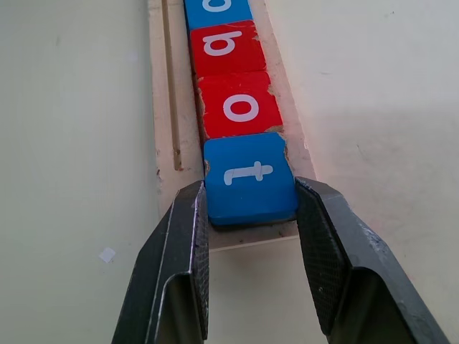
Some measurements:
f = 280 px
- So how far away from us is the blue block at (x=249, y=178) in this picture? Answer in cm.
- 10 centimetres
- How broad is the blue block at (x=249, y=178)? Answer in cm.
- 3 centimetres
